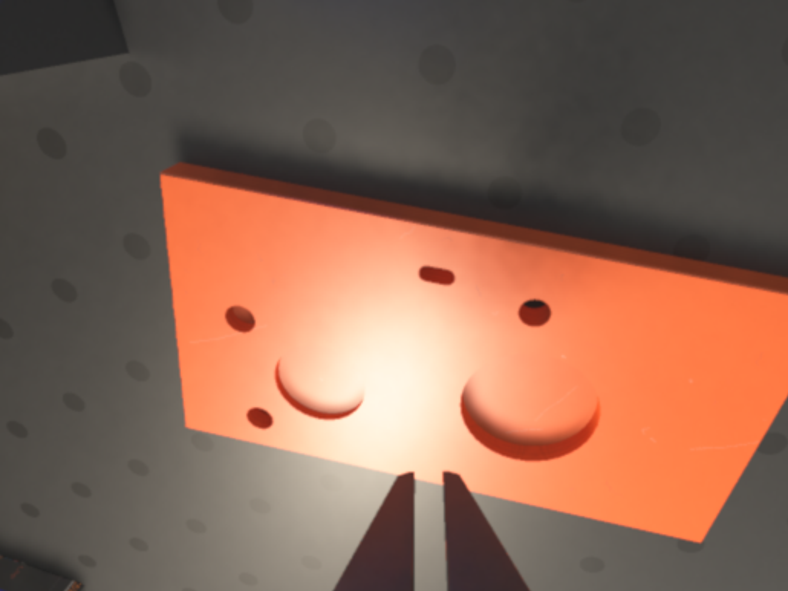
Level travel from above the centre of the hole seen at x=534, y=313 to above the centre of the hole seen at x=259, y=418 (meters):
0.104 meters
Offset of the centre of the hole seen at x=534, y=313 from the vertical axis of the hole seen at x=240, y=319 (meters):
0.091 meters
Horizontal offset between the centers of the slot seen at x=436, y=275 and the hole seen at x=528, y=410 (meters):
0.054 meters
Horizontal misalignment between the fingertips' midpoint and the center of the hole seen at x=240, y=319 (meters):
0.068 meters
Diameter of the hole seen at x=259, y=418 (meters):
0.010 meters
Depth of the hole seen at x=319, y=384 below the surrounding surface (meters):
0.004 meters
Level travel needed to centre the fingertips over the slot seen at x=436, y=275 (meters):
0.037 meters
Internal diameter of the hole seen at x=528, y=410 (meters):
0.043 meters
